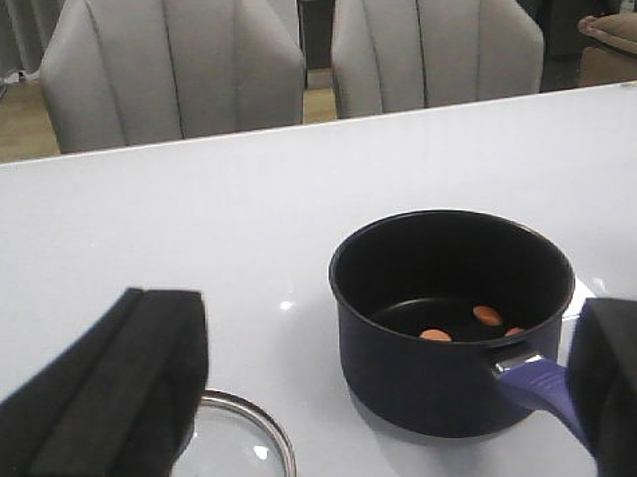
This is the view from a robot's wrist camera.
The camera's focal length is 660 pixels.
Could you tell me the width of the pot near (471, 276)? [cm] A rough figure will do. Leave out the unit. 14
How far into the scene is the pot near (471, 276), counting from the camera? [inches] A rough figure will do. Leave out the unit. 21
